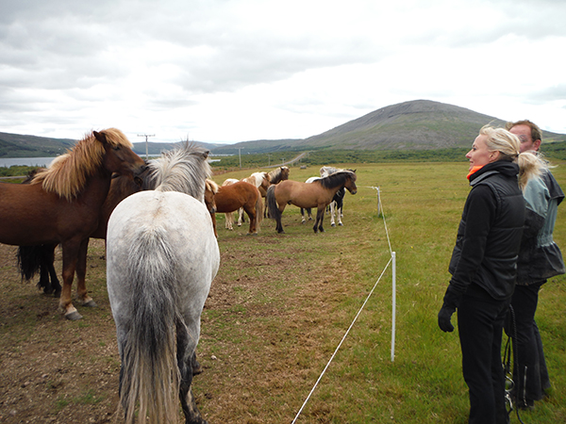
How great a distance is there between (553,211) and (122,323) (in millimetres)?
3767

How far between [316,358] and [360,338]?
756 mm

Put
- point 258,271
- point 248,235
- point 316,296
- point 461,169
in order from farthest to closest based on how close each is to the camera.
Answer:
point 461,169 > point 248,235 > point 258,271 > point 316,296

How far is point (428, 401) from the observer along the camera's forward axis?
118 inches

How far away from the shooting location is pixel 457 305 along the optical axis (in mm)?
2232

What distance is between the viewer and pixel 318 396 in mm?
3145

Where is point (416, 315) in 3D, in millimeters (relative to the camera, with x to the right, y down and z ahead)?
(1959, 1516, 4555)

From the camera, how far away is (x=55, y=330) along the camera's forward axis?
4.41m

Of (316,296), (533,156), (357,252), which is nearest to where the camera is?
(533,156)

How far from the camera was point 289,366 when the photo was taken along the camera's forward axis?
3.65 meters

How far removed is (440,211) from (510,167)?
12.5 m

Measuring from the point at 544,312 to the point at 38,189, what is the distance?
7.51m

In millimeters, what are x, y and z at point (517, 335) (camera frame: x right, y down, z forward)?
(2125, 1124, 2812)

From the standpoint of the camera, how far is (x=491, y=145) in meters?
2.19

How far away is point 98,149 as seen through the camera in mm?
4434

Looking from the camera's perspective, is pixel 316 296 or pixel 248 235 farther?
pixel 248 235

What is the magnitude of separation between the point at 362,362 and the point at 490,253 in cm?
218

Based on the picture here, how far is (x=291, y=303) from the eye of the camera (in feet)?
17.9

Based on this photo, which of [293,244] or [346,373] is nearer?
[346,373]

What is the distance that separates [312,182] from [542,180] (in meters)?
9.02

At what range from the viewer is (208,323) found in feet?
15.6

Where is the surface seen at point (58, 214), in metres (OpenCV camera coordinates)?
(-3.13, 0.03, 4.33)
